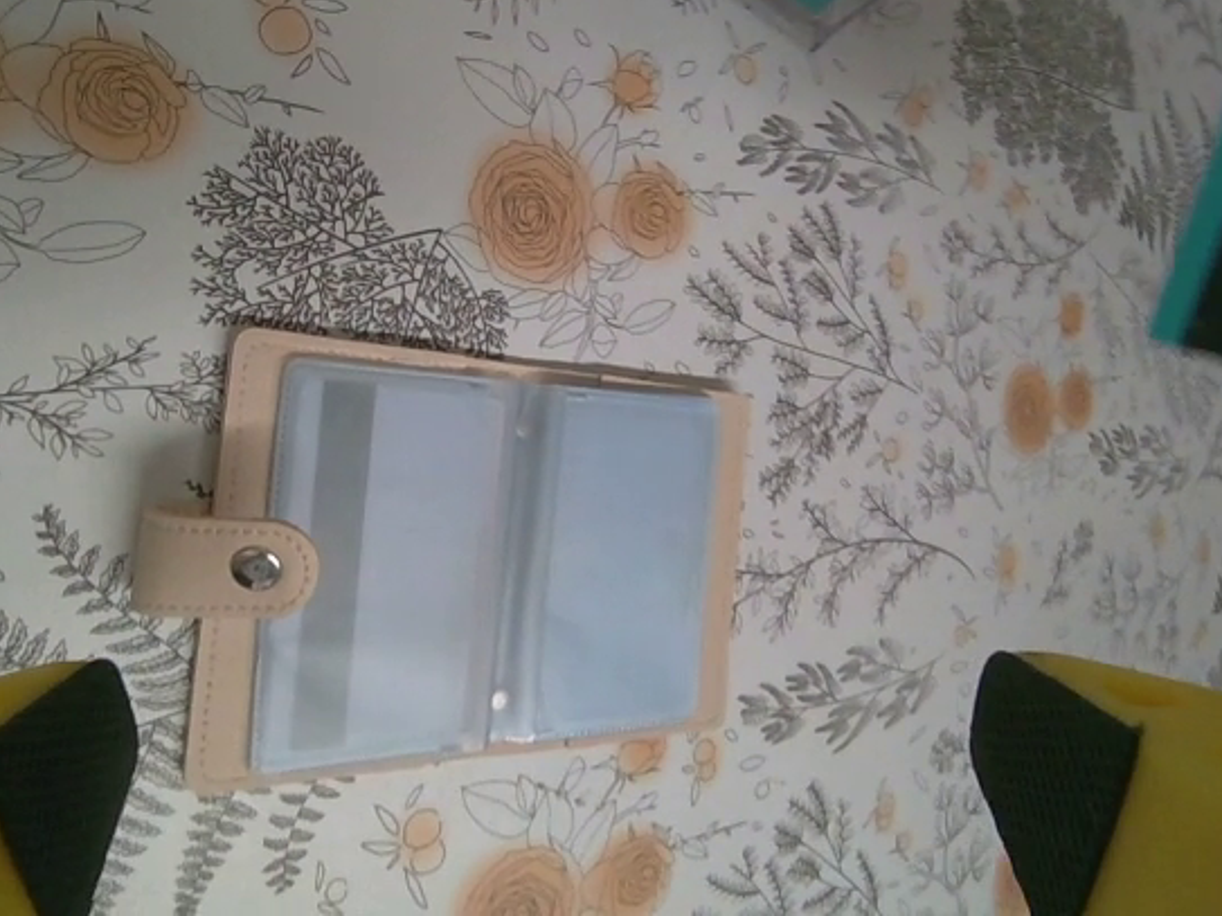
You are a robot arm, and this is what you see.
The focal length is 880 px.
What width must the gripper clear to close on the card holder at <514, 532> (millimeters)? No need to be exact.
100
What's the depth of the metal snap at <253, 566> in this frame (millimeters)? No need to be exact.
176
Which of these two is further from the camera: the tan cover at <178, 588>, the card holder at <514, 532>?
card holder
